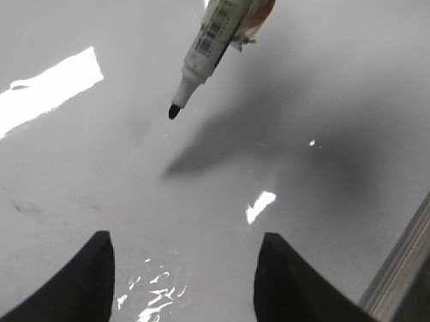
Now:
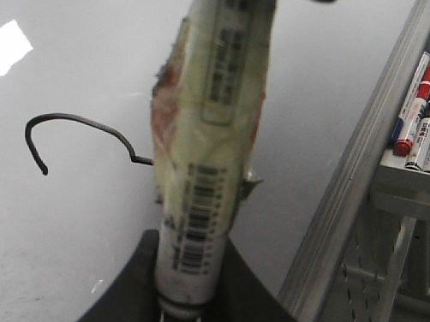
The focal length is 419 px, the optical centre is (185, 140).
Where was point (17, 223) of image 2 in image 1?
[139, 231]
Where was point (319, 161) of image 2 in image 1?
[385, 229]
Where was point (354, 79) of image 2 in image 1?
[423, 161]
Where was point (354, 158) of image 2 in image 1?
[416, 232]
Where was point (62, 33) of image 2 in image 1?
hidden
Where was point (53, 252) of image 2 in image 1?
[162, 259]
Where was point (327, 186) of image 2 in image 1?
[390, 252]
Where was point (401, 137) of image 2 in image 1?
out of view
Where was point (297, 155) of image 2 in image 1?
[365, 220]
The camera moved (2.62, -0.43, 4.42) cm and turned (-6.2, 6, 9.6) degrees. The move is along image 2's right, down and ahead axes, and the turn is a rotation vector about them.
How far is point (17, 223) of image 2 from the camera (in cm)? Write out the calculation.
Same point in image 1: (139, 231)
Lens distortion: small
With the camera's turn undone = (139, 231) rotated by (6.2, -6, -9.6) degrees = (107, 196)
Shift in x = 107 - 17 = 90 px
Pixels from centre = 107 - 185 = -78 px
Depth = (focal length · move right - pixels from centre · move ahead) / shift = (419 · 2.62 - (-78) · 4.42) / 90 = (1097.78 - (-344.76)) / 90 = 1442.54 / 90 = 16.0 cm
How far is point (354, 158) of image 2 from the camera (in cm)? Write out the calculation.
Same point in image 1: (416, 232)
Lens distortion: small
With the camera's turn undone = (416, 232) rotated by (6.2, -6, -9.6) degrees = (367, 149)
Shift in x = 367 - 354 = 13 px
Pixels from centre = 367 - 185 = 182 px
Depth = (focal length · move right - pixels from centre · move ahead) / shift = (419 · 2.62 - 182 · 4.42) / 13 = (1097.78 - 804.44) / 13 = 293.34 / 13 = 22.6 cm
